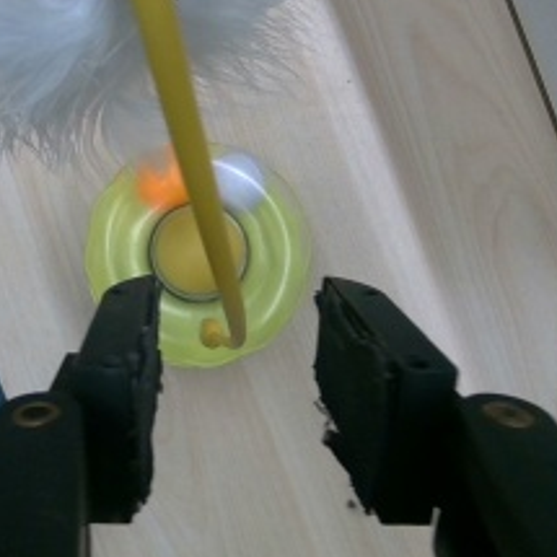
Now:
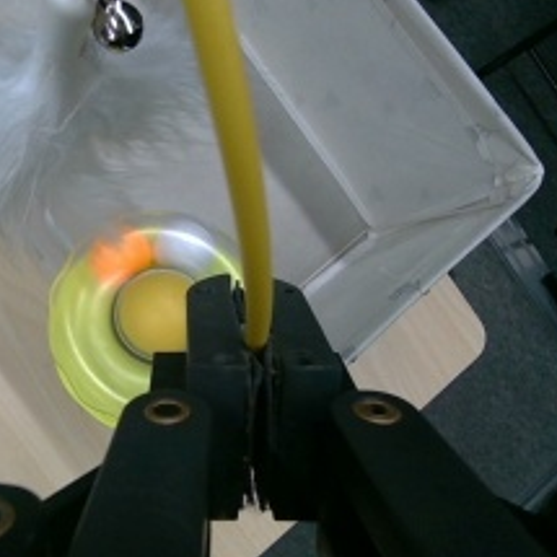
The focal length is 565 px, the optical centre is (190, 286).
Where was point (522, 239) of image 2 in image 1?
out of view
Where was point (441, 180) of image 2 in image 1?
out of view
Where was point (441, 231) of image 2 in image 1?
out of view
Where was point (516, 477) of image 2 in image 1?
out of view
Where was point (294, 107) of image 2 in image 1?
out of view
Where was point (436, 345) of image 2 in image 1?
out of view
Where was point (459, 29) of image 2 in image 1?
out of view
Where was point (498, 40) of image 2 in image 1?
out of view
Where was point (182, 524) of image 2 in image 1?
on the gripper
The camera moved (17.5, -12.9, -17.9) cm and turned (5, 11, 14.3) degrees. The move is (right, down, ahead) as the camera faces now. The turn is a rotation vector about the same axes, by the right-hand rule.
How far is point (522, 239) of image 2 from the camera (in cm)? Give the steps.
Match in image 1: out of view, so can't triangulate
Depth ~ 131.8 cm
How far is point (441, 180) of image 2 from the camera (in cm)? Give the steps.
Match in image 1: out of view, so can't triangulate
Depth ~ 43.3 cm
